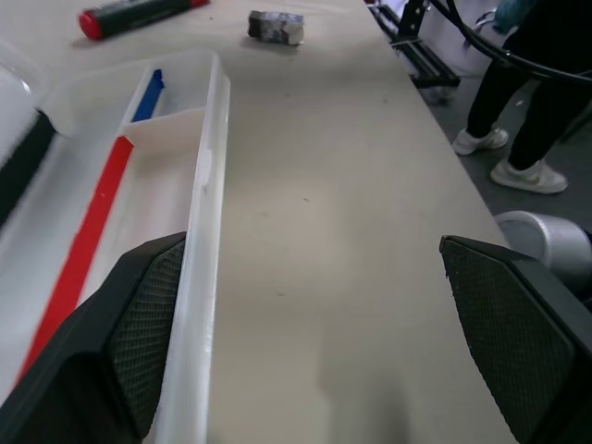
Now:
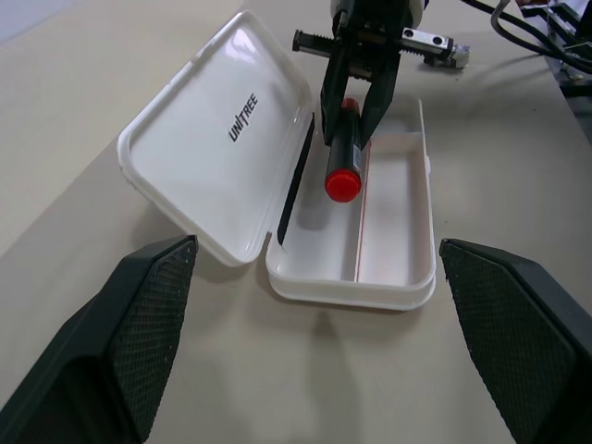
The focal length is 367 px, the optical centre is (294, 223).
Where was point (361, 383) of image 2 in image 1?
out of view
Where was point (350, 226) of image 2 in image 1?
hidden
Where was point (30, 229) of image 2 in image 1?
out of view
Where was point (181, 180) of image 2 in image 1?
out of view
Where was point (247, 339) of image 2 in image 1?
out of view
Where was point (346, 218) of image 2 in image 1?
hidden
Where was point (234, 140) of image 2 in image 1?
out of view
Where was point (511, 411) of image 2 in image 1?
on the gripper
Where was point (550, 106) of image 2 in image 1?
[400, 97]
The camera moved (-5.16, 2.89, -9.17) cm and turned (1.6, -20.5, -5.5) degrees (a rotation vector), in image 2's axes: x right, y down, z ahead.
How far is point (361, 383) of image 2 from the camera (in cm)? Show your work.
Same point in image 1: out of view, so can't triangulate
Depth by eye ≈ 16.1 cm
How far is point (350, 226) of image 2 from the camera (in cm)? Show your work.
Same point in image 1: hidden, so can't triangulate
Depth by eye ≈ 22.6 cm
